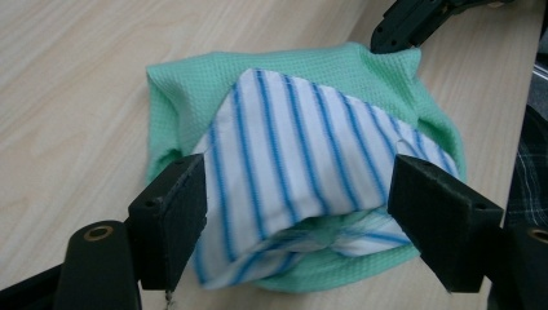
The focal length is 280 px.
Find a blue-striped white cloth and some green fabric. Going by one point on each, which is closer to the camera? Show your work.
Blue-striped white cloth: at (299, 145), depth ≈ 11.9 cm
Green fabric: at (190, 82), depth ≈ 14.6 cm
Comparison: 11.9 < 14.6
Closer: blue-striped white cloth
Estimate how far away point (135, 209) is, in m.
0.064
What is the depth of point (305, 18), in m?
0.199
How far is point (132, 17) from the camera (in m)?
0.181
